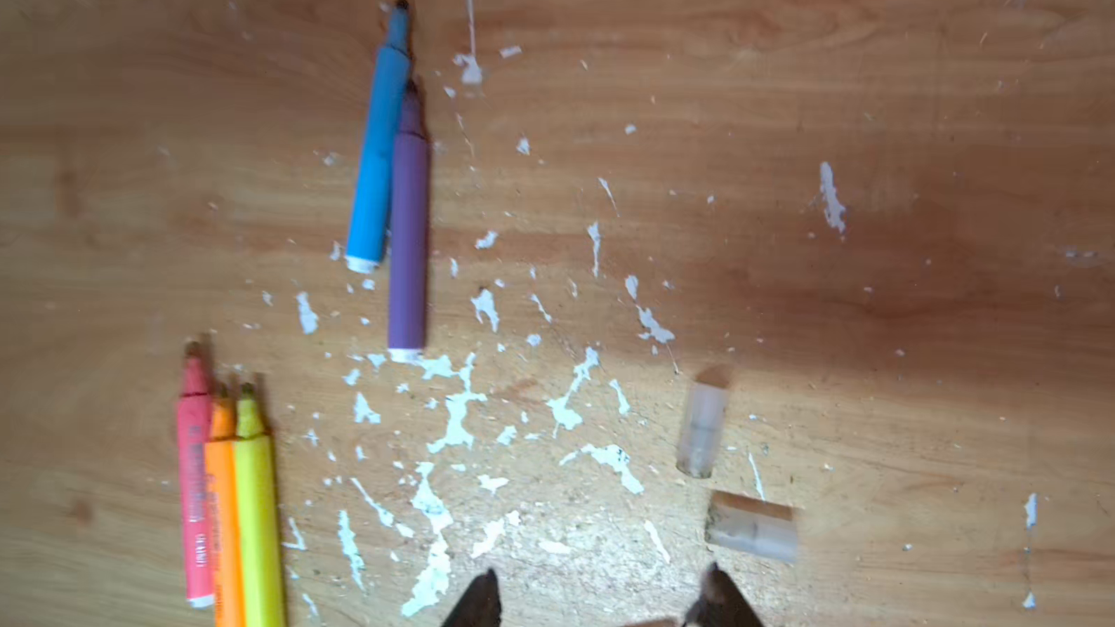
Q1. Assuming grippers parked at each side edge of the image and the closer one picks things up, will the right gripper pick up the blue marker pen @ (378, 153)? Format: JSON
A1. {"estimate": "no"}

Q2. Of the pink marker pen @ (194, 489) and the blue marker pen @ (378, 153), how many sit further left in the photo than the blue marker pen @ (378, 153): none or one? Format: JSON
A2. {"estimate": "one"}

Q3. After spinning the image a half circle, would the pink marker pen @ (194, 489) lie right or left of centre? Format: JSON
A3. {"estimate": "right"}

